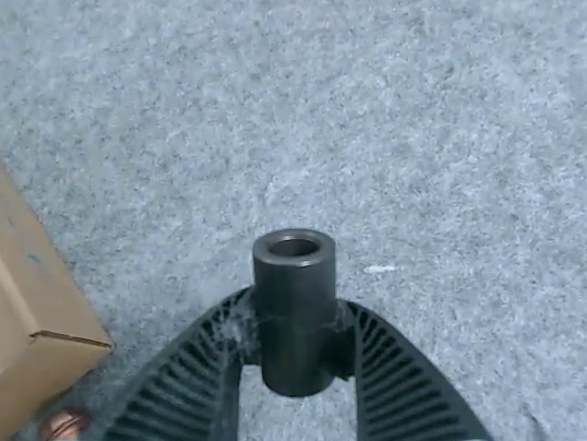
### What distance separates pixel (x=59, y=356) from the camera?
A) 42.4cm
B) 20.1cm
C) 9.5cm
B

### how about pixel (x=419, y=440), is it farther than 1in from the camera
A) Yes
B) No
A

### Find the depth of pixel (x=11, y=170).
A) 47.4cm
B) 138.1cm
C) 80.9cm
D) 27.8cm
D

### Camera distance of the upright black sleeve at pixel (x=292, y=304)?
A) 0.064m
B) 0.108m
B

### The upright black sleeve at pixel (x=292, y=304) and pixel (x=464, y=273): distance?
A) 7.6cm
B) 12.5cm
B

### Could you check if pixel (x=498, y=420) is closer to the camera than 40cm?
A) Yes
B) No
A

